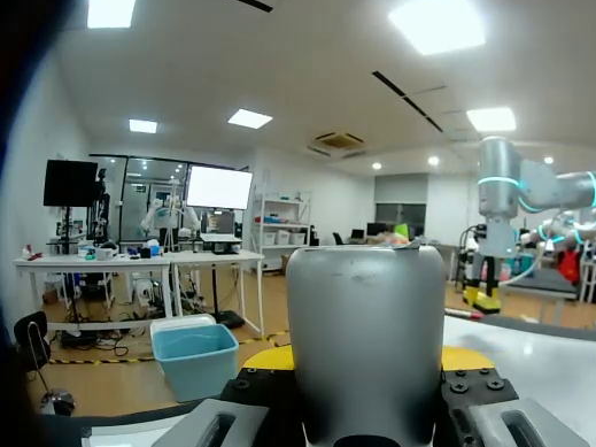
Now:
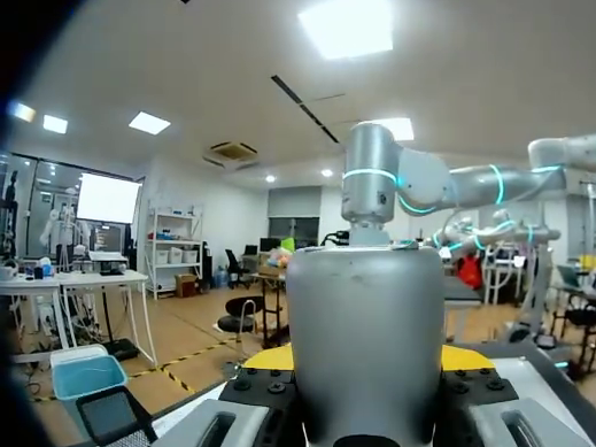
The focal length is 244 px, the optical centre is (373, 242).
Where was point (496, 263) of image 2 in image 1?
[594, 259]
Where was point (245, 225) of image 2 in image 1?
[352, 210]
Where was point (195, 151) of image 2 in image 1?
[300, 141]
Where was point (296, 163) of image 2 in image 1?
[402, 152]
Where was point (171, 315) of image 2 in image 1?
[277, 291]
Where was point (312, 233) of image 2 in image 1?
[419, 219]
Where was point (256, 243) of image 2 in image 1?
[363, 227]
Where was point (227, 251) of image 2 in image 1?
[335, 234]
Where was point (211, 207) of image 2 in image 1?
[318, 193]
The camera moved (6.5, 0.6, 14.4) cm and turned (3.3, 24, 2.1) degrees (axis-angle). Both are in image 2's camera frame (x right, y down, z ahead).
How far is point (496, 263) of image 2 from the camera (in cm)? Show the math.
In image 1: (594, 259)
Lens distortion: too large to triangulate
Depth by eye ≈ 426.5 cm
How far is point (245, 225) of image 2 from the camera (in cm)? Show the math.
In image 1: (352, 210)
Lens distortion: too large to triangulate
Depth by eye ≈ 521.1 cm
